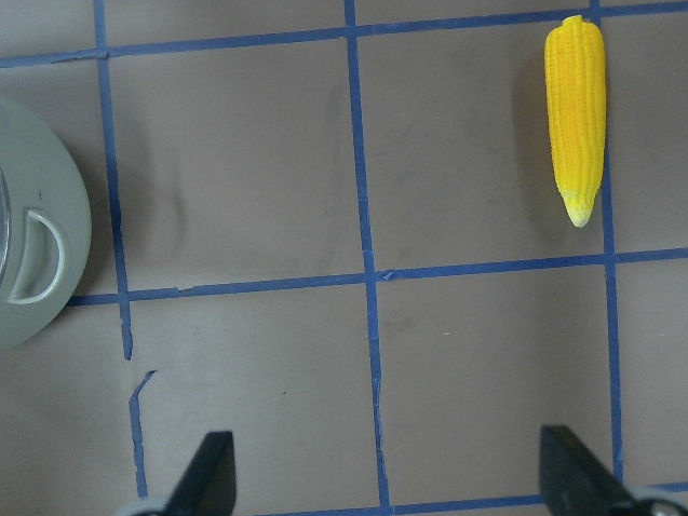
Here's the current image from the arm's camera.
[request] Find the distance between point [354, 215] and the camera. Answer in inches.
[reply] 19.4 inches
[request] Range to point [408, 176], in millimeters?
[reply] 490 millimeters
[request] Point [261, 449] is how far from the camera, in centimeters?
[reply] 50.8 centimeters
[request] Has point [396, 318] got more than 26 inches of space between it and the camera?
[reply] no
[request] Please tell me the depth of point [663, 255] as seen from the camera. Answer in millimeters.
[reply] 494 millimeters
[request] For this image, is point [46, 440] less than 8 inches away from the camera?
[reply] no
